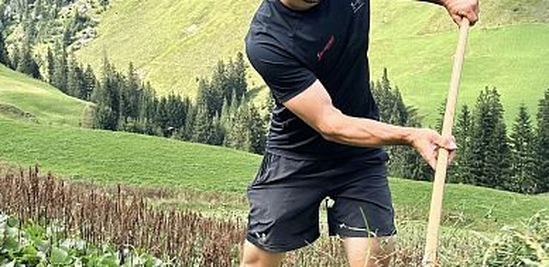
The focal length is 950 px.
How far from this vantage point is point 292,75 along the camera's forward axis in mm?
5443

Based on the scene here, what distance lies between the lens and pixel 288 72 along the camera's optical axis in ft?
17.9

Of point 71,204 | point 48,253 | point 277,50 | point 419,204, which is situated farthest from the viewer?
point 419,204

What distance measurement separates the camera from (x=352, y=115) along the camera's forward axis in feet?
19.7

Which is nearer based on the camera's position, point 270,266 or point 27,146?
point 270,266

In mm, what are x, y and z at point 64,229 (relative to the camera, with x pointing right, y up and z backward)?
(-2616, -1194, -11843)

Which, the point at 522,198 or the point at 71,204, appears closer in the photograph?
the point at 71,204

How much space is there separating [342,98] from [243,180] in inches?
1285

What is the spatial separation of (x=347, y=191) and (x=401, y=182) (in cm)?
3473

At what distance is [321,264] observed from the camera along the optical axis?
10646 millimetres

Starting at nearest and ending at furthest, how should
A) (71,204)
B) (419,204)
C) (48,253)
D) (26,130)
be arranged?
(48,253)
(71,204)
(419,204)
(26,130)

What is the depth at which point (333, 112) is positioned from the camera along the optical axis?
17.1 feet

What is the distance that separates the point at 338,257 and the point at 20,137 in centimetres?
3213

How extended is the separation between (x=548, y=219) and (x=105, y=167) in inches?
1351

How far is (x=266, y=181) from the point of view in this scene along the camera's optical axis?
248 inches

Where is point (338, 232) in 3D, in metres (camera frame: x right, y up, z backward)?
(0.40, -0.62, -6.03)

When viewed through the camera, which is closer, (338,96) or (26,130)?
(338,96)

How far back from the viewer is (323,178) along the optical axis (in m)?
6.08

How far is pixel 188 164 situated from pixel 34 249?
1243 inches

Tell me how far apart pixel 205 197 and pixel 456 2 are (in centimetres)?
2834

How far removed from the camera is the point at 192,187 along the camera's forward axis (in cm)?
3572

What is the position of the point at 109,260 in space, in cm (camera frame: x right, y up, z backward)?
(-157, -121, -909)

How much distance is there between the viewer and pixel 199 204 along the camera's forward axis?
3111cm
